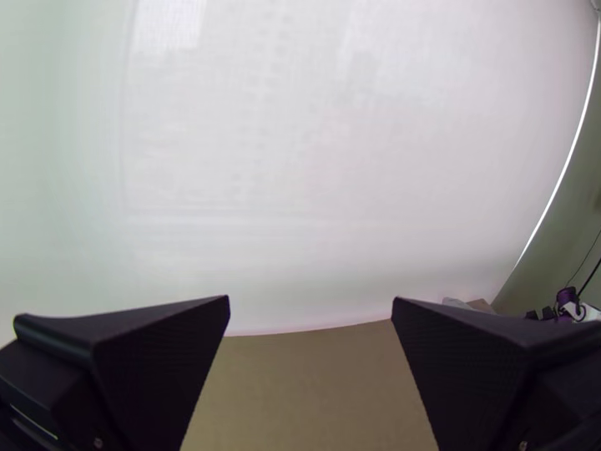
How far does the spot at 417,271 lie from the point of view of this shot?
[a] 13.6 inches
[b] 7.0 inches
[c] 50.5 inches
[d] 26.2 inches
d
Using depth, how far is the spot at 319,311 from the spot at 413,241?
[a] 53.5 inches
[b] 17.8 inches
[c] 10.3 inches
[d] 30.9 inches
c
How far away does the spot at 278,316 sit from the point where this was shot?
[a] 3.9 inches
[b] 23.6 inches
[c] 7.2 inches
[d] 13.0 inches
b
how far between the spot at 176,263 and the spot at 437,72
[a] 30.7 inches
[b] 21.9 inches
b
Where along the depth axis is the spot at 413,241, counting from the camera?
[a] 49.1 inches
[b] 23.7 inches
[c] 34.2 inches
b
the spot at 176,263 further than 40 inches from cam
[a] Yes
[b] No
b
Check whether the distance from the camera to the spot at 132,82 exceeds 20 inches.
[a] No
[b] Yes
a
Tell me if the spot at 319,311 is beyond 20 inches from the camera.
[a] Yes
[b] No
a
